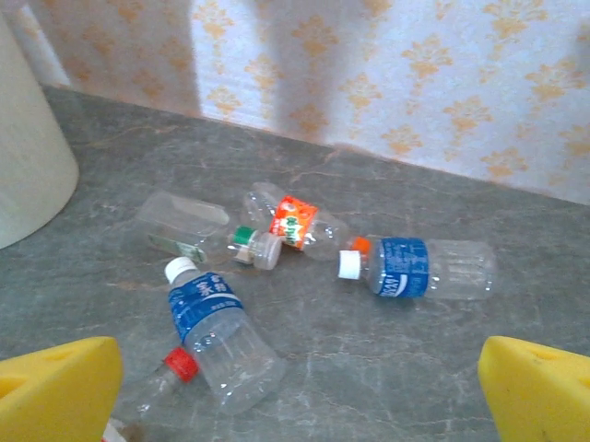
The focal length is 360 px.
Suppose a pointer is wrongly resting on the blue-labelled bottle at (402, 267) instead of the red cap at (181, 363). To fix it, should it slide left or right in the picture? left
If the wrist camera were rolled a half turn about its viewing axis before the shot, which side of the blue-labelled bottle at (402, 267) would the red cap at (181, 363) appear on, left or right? right
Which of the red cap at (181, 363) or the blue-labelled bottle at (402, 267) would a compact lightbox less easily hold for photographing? the blue-labelled bottle
